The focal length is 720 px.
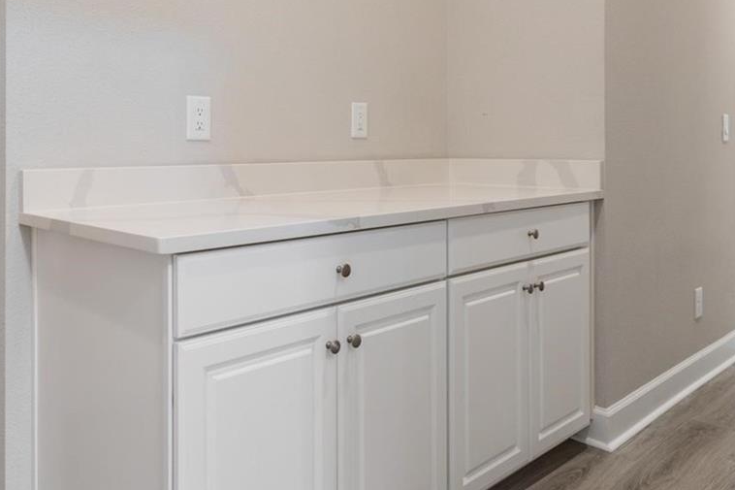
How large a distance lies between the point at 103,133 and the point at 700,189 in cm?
249

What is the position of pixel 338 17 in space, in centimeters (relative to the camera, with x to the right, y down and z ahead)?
(-10, -73, 224)

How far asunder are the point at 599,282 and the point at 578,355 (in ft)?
0.83

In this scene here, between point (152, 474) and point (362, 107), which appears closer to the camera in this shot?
point (152, 474)

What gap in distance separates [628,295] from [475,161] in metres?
0.69

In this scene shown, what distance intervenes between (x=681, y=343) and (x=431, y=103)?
137 cm

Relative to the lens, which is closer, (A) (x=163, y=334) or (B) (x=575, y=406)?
(A) (x=163, y=334)

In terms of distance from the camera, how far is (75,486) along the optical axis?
5.00ft

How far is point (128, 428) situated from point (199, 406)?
17 centimetres

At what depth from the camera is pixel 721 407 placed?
9.74 ft

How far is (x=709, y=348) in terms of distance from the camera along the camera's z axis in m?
3.30

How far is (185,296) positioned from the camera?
4.04 feet

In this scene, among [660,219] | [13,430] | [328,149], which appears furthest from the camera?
[660,219]

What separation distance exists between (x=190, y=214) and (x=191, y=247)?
44 cm

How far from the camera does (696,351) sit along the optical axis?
3.19 metres

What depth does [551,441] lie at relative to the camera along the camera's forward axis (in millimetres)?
2321

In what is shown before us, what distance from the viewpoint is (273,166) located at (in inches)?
81.4

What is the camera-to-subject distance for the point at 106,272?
4.50ft

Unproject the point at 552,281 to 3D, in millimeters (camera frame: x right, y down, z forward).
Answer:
(534, 97, 2255)

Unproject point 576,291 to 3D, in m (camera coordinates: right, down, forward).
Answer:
(0.64, 0.13, 2.40)

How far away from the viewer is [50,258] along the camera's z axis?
5.11 ft

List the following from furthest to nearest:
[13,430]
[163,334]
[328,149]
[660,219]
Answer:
[660,219] > [328,149] > [13,430] > [163,334]

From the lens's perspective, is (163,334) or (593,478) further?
(593,478)
